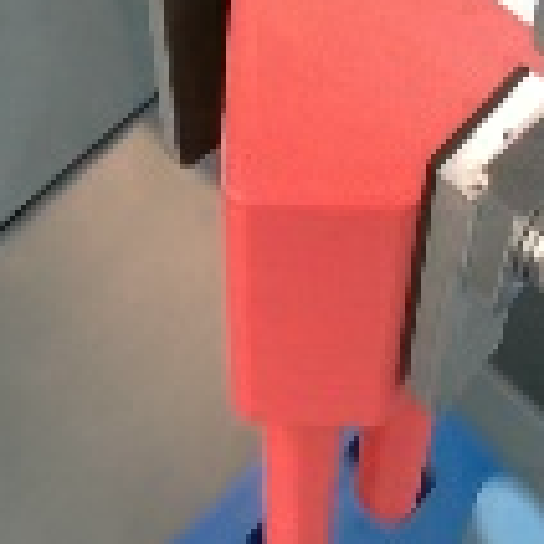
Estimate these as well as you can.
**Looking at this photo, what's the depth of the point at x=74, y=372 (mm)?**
It's about 498 millimeters away.

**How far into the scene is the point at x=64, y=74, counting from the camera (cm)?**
Close to 58.3 centimeters.

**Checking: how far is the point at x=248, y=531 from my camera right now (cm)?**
The camera is 39.3 centimeters from the point at x=248, y=531.

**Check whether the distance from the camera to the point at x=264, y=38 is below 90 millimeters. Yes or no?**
No

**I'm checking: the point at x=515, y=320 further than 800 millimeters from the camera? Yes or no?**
No

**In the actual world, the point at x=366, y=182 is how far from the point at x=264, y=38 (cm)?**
approx 2.9 centimeters

